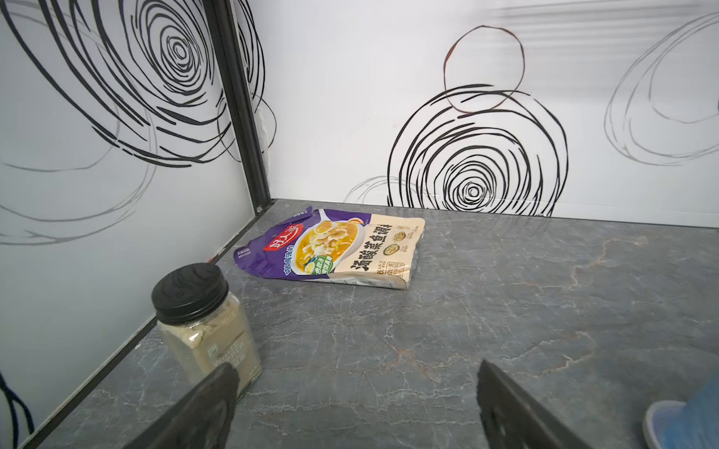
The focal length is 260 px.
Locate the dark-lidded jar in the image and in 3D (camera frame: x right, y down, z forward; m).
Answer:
(202, 324), at (-0.102, 0.061, 0.168)

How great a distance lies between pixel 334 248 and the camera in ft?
1.127

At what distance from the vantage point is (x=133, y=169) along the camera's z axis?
314 mm

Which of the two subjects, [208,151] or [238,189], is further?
[238,189]

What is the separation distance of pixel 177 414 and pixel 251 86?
0.542m

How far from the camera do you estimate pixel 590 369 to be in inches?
9.00

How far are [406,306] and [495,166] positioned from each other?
328 millimetres

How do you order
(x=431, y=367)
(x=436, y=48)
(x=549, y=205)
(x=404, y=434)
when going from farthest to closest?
1. (x=549, y=205)
2. (x=436, y=48)
3. (x=431, y=367)
4. (x=404, y=434)

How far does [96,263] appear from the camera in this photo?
0.281 metres

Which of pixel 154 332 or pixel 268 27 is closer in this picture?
pixel 154 332

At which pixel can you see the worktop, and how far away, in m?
(470, 311), 0.284 m

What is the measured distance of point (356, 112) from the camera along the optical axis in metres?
0.482

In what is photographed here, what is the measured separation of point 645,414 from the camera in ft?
0.615

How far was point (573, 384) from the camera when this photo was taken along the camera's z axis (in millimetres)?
218

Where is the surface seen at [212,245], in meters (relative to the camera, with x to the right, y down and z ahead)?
(-0.253, 0.033, 0.446)

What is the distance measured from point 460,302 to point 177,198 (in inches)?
15.94

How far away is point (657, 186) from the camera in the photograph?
436mm

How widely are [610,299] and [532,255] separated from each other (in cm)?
8.9

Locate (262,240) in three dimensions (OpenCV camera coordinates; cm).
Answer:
(-14.5, 2.2, 38.7)
